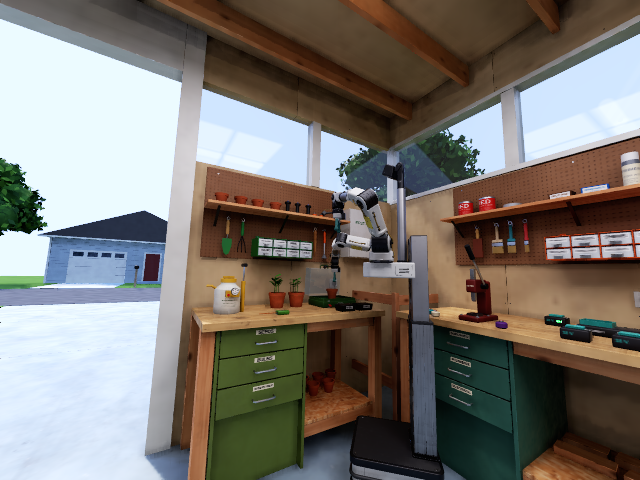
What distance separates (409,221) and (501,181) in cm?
89.7

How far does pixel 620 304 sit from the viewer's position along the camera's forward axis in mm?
1408

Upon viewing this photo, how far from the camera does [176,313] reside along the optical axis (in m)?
1.73

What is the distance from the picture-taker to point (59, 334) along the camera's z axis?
14.111 ft

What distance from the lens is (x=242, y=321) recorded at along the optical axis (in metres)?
1.37

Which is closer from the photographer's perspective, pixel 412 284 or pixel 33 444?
pixel 412 284

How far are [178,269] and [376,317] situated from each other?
1.45 m

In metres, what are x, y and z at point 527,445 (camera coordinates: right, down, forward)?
(1.029, 1.019, 1.270)

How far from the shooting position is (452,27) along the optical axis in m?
1.93

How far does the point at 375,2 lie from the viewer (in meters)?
1.71

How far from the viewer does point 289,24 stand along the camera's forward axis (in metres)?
1.93

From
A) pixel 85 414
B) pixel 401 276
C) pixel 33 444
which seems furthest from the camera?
pixel 85 414

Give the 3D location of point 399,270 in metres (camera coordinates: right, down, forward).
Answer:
(0.409, 0.157, 1.317)

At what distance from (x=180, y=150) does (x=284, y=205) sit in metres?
0.86

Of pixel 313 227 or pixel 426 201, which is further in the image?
pixel 426 201

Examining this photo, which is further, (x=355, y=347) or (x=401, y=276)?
(x=355, y=347)

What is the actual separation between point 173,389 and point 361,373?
1629 mm

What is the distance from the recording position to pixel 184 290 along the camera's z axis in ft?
5.81

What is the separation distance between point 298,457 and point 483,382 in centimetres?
115.3

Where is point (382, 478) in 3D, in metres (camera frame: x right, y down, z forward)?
(0.301, 1.150, 1.236)

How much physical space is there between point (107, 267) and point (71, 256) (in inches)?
78.82

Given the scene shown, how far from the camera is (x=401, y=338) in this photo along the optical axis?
1867mm

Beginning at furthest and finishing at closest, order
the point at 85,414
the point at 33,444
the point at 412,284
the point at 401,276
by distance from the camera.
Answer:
the point at 85,414 → the point at 33,444 → the point at 412,284 → the point at 401,276
